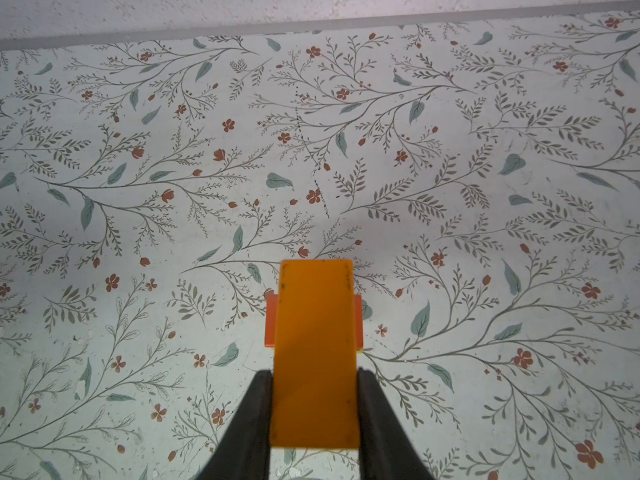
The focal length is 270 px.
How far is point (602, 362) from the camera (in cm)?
23.4
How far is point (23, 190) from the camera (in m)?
0.333
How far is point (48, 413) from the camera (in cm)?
25.9
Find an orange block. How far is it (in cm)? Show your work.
Pixel: (316, 369)
Endpoints: (274, 354), (355, 354)
Size in the image = 355 - 274 = 81 px
Physical size ~ 2.7 cm
Distance from the camera = focal length * physical size / size in the image = 270 * 2.7 / 81 = 9.0 cm
